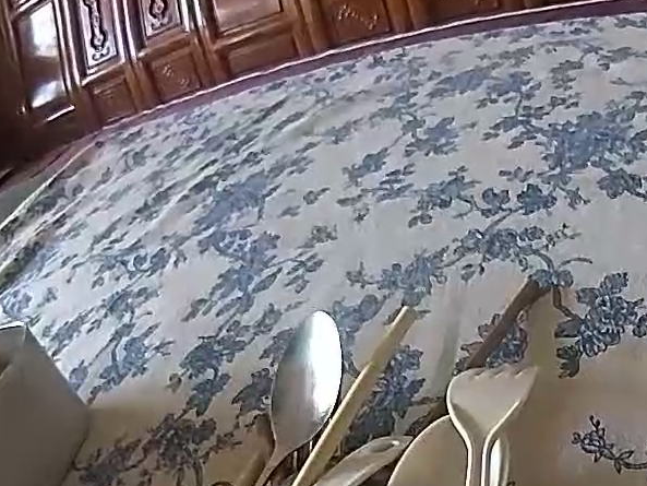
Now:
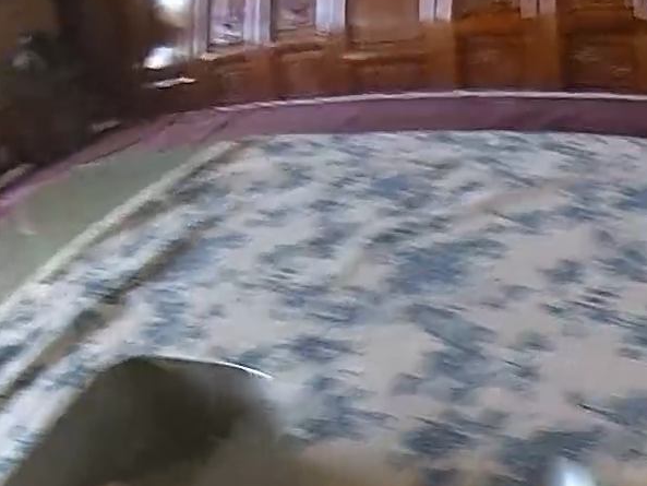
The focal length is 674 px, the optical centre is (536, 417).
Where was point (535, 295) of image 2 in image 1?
[332, 193]
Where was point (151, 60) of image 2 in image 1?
[34, 99]
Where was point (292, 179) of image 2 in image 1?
[135, 161]
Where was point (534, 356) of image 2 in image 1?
[318, 248]
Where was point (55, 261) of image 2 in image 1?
out of view
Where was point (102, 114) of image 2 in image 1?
out of view
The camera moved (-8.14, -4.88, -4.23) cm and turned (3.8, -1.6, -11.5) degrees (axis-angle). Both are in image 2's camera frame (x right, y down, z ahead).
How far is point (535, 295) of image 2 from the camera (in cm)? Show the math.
In image 1: (332, 193)
Lens distortion: too large to triangulate
Estimated depth ~ 41.7 cm
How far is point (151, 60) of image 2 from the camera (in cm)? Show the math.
In image 1: (34, 99)
Lens distortion: too large to triangulate
Estimated depth ~ 145.2 cm
